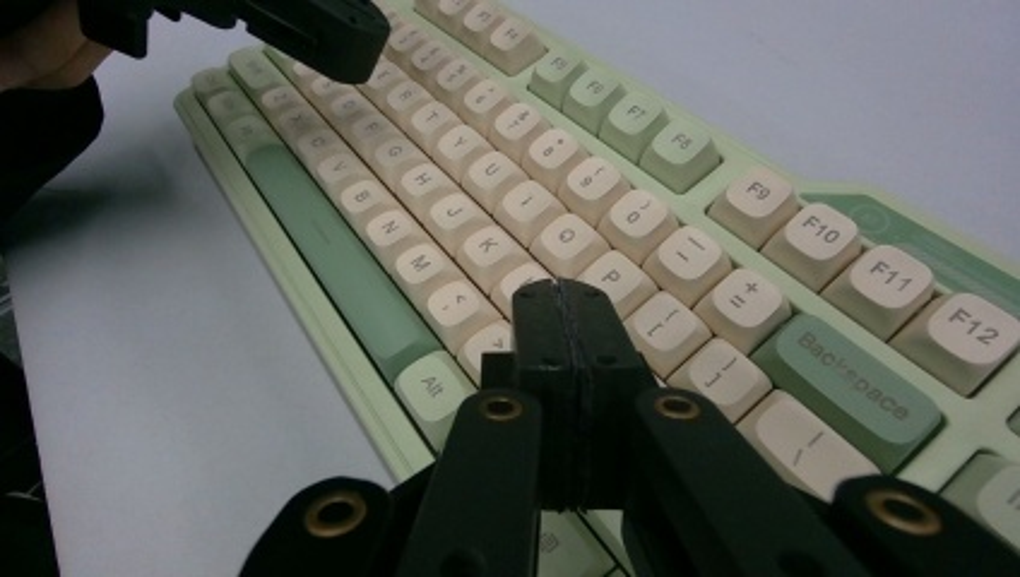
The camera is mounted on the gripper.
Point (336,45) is 6.7 centimeters above the table.
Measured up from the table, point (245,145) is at 2.7 centimeters.
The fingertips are 5.4 centimeters off the table.
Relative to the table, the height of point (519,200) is 3.1 centimeters.
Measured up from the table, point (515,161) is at 2.8 centimeters.
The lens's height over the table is 15.3 centimeters.
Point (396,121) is 2.6 centimeters above the table.
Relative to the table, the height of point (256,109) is 2.5 centimeters.
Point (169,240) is 0.0 centimeters above the table.
